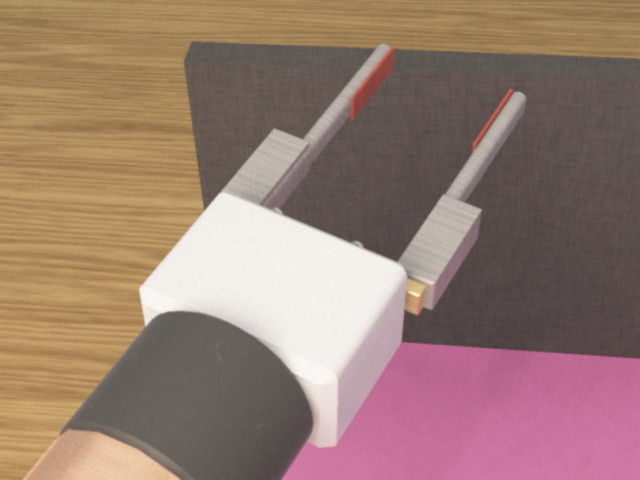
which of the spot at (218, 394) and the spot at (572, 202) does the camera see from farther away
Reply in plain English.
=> Of the spot at (218, 394) and the spot at (572, 202), the more distant from the viewpoint is the spot at (572, 202).
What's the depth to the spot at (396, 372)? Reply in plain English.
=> The spot at (396, 372) is at a depth of 76.2 cm.
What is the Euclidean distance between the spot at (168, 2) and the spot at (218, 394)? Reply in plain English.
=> As the crow flies, the spot at (168, 2) to the spot at (218, 394) is 203.6 cm.
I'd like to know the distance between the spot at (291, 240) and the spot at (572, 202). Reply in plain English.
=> distance from the spot at (291, 240) to the spot at (572, 202) is roughly 28.8 cm
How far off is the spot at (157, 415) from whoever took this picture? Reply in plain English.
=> Measured from the camera, the spot at (157, 415) is 38.2 cm away.
